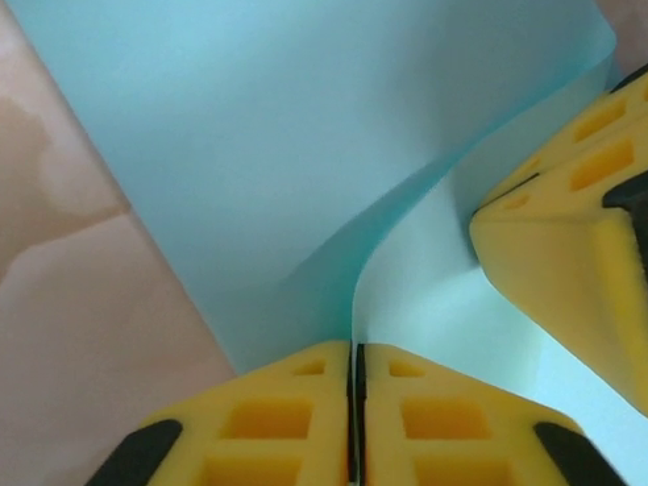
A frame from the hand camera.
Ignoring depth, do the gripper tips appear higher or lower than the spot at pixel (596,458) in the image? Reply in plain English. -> In the image, the gripper tips appear higher than the spot at pixel (596,458).
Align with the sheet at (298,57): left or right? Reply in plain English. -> The lateral correction needed for the sheet at (298,57) is to the left.
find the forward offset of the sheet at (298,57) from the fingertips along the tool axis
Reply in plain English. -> Along where the gripper points, the separation between its tips and the sheet at (298,57) is 2 centimeters.
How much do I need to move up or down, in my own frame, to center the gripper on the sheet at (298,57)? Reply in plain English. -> The up/down offset of the sheet at (298,57) from the tool axis, in the tool frame, is 5 centimeters up.
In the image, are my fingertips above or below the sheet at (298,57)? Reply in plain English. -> The fingertips appear below the sheet at (298,57) in the image.
